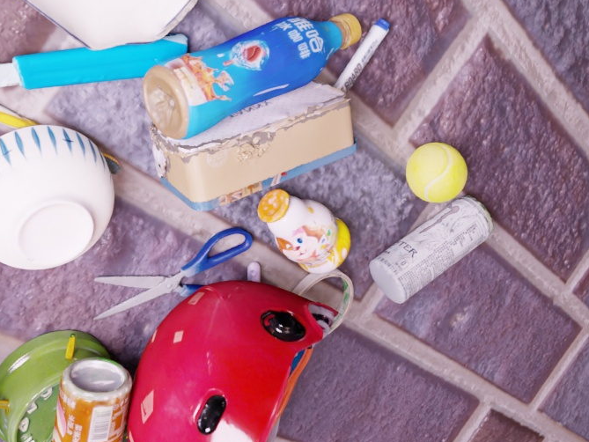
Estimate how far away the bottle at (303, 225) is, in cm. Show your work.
Endpoints: (265, 194), (341, 264)
Physical span ~ 10.2 cm
Apparent span = sqrt((341 - 265)**2 + (264 - 194)**2) = 103 px
Focal length ~ 810 px
Distance from the camera = focal length * physical span / apparent span = 810 * 10.2 / 103 = 80.2 cm
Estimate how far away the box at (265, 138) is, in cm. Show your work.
Endpoints: (156, 171), (351, 116)
Physical span ~ 17.8 cm
Apparent span = sqrt((351 - 156)**2 + (171 - 116)**2) = 203 px
Distance from the camera = focal length * physical span / apparent span = 810 * 17.8 / 203 = 71.0 cm
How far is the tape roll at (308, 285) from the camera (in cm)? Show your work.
Endpoints: (307, 275), (341, 323)
Physical span ~ 6.5 cm
Apparent span = sqrt((341 - 307)**2 + (323 - 275)**2) = 59 px
Distance from the camera = focal length * physical span / apparent span = 810 * 6.5 / 59 = 89.2 cm
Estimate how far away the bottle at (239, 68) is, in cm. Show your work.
Endpoints: (147, 111), (362, 28)
Physical span ~ 19.7 cm
Apparent span = sqrt((362 - 147)**2 + (111 - 28)**2) = 230 px
Distance from the camera = focal length * physical span / apparent span = 810 * 19.7 / 230 = 69.4 cm
